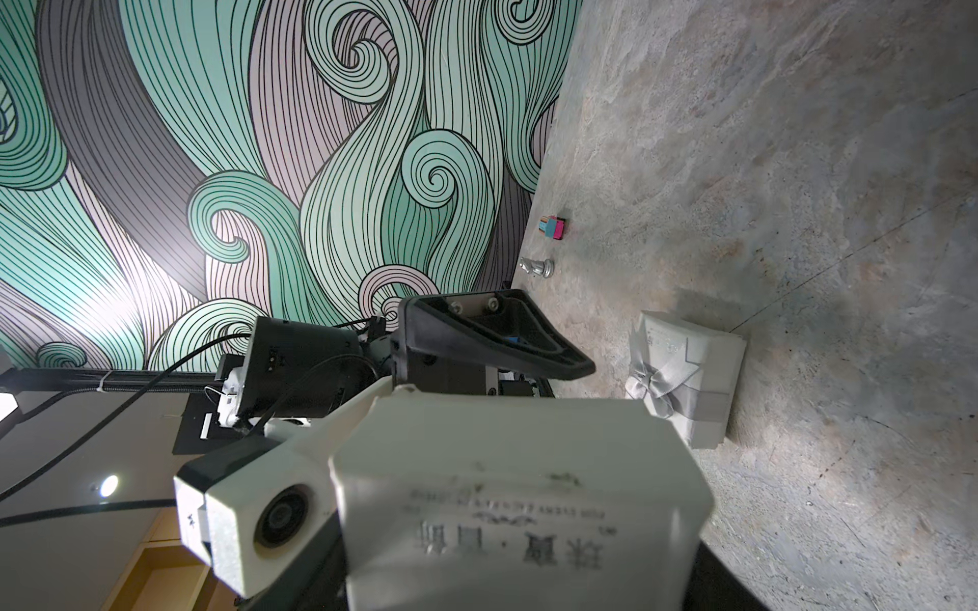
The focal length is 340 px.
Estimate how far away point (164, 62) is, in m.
0.506
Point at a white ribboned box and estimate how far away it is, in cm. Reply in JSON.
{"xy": [687, 357], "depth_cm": 23.4}
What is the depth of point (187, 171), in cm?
57.8
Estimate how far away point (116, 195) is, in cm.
57.4
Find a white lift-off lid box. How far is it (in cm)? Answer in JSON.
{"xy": [527, 503], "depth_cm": 6.1}
